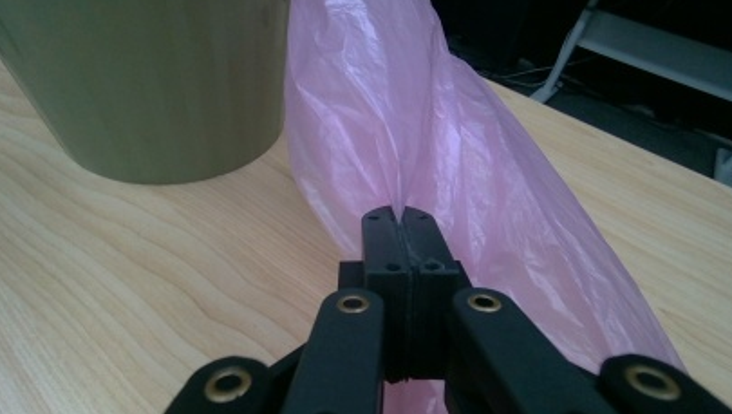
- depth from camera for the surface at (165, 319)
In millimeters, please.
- 195 mm.
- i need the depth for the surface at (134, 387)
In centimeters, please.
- 17.1 cm.
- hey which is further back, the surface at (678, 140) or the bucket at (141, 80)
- The surface at (678, 140).
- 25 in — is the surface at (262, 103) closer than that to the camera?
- Yes.
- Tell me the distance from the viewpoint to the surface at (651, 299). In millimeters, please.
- 247 mm.
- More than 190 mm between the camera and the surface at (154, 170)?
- Yes.
